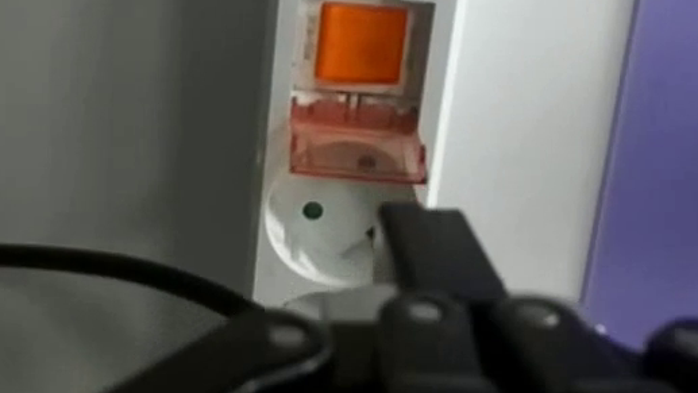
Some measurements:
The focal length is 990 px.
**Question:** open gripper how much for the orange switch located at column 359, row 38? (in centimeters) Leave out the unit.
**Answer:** 2.2

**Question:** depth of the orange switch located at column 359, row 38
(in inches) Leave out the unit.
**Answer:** 9.8

